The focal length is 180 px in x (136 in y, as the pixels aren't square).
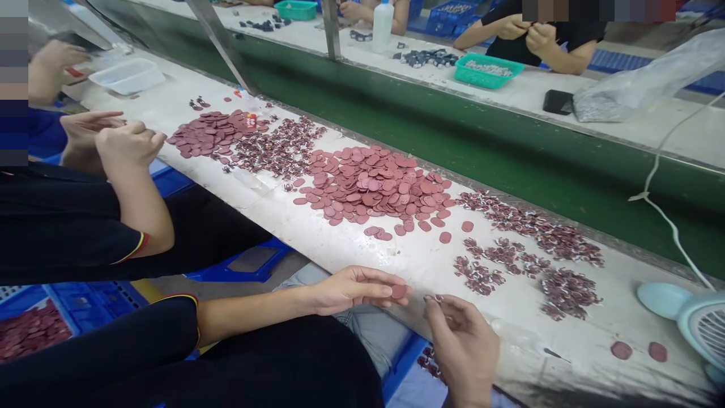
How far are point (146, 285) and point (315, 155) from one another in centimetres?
181.0

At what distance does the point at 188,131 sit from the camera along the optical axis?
21.26 inches

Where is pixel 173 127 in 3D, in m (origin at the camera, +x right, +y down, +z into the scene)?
(-0.582, -0.340, 0.562)

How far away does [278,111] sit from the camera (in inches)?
23.07

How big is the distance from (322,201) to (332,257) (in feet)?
0.56

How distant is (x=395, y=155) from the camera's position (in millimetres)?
485

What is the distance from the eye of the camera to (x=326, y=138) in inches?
20.65

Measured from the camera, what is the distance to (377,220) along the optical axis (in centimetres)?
40.8

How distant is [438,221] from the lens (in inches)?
16.03

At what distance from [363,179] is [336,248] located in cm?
21.5

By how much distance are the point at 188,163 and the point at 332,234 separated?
515 mm

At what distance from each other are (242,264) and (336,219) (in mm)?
1002

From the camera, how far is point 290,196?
44.5cm

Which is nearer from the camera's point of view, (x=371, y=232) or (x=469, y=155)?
(x=371, y=232)

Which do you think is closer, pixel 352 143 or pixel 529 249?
pixel 529 249

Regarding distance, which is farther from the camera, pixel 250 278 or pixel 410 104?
pixel 250 278

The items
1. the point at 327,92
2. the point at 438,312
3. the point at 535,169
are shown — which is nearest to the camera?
the point at 438,312

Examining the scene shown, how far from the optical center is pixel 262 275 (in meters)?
0.99

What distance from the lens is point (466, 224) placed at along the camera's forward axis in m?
0.40

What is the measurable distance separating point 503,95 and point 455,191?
0.55 metres

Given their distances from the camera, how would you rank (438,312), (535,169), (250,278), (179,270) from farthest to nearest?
(250,278), (179,270), (535,169), (438,312)

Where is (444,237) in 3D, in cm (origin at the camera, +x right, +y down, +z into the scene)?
(19.0, 8.5, 38.8)

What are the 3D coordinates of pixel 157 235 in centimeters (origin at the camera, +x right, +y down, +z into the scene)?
(-45.4, 8.3, 40.3)
